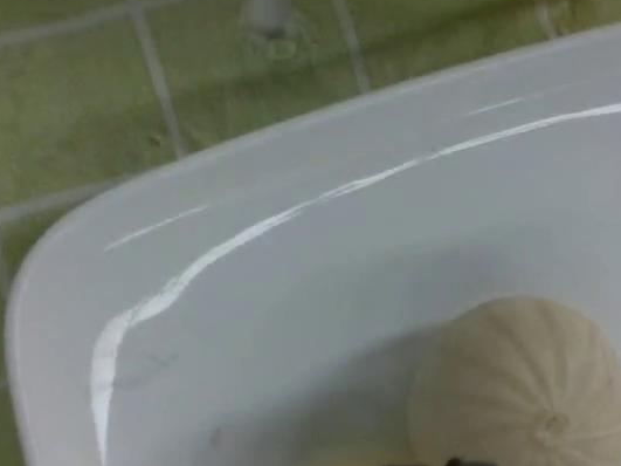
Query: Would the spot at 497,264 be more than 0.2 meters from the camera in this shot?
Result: Yes.
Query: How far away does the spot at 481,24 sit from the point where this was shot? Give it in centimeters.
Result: ~26.8 centimeters.
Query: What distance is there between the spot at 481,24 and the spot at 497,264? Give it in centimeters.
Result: ~6.2 centimeters.
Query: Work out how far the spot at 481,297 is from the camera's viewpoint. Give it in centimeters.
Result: ~26.1 centimeters.
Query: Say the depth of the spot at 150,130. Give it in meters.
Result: ~0.267 meters.
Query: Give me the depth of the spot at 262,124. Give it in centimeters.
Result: ~26.7 centimeters.
